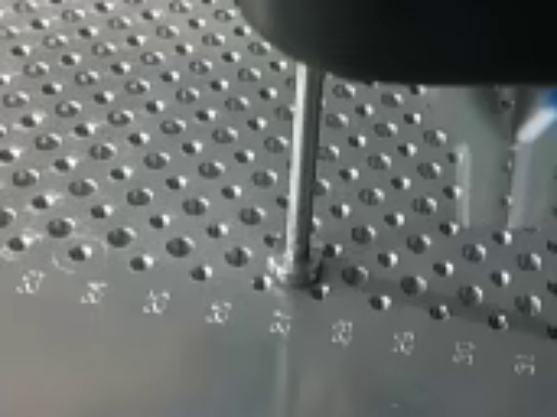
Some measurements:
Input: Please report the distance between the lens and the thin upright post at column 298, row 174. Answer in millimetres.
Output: approx. 307mm
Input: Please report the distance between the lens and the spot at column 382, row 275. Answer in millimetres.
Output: approx. 338mm
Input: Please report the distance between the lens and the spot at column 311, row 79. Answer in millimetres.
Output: approx. 280mm
